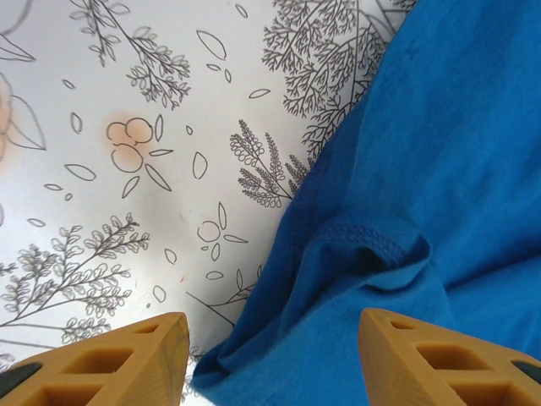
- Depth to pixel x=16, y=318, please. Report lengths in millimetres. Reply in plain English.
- The camera depth at pixel x=16, y=318 is 109 mm.
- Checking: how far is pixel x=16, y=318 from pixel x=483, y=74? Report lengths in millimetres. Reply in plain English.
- The vector from pixel x=16, y=318 to pixel x=483, y=74 has a length of 194 mm.
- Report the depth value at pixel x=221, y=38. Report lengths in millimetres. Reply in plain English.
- Pixel x=221, y=38 appears at a camera distance of 105 mm.
